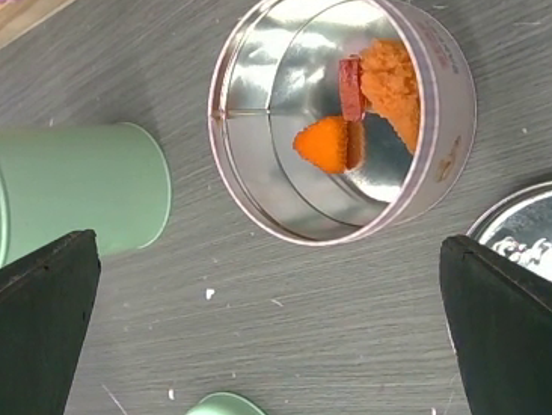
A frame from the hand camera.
By my estimate, the surface at (125, 175) is 44cm from the camera.
In the depth comparison of the surface at (168, 50) and the surface at (420, 83), the closer one is the surface at (420, 83).
The 3D distance between the surface at (184, 142) and the surface at (168, 50) comes to 7cm.
The camera is separated from the surface at (199, 154) by 44cm.
Looking through the camera, the surface at (184, 142) is about 45cm away.
Looking at the surface at (420, 184) and the surface at (341, 130), the one further back is the surface at (341, 130).
